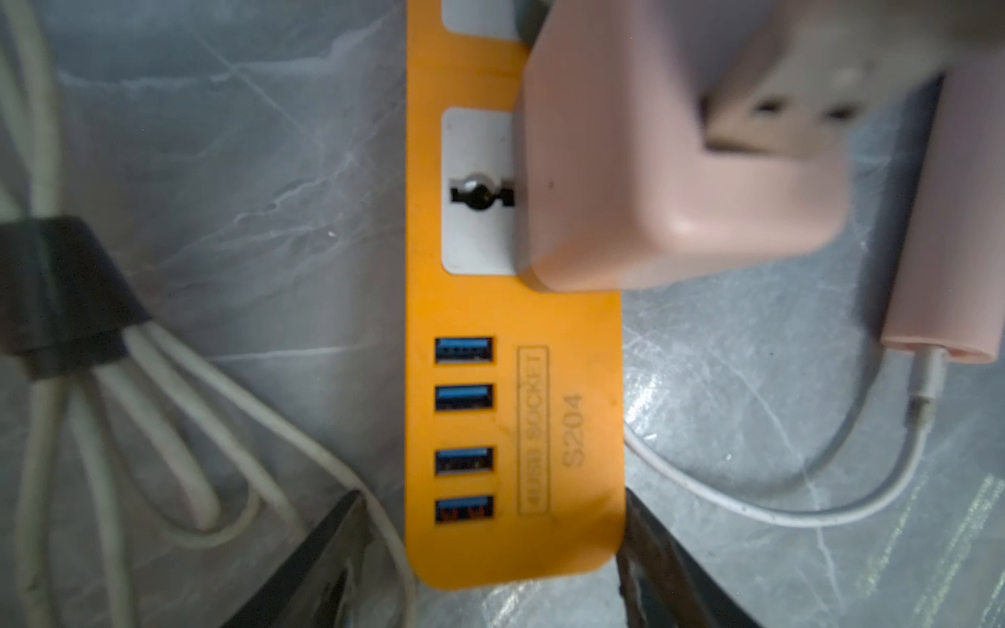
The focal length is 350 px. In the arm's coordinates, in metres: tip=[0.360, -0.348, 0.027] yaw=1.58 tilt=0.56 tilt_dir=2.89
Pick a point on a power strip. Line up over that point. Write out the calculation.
Power strip: at (514, 441)
Where the gripper would land: (491, 507)
Offset right in the image ≈ 0.002 m
Offset up in the image ≈ 0.021 m
Image right, in the arm's axes = (cos(yaw), sin(yaw)) = (cos(1.58), sin(1.58)) = (-0.009, 1.000)
Image up, in the arm's axes = (-sin(yaw), cos(yaw)) = (-1.000, -0.009)
Move = offset right · image right + offset up · image up = 0.002 · (-0.009, 1.000) + 0.021 · (-1.000, -0.009) = (-0.021, 0.002) m
Target = tip + move = (0.360, -0.348) + (-0.021, 0.002) = (0.339, -0.346) m
Distance to move = √((-0.021)² + 0.002²) = 0.021 m
Lined up already (within 0.02 m)? 0.021 ≥ 0.02, so no
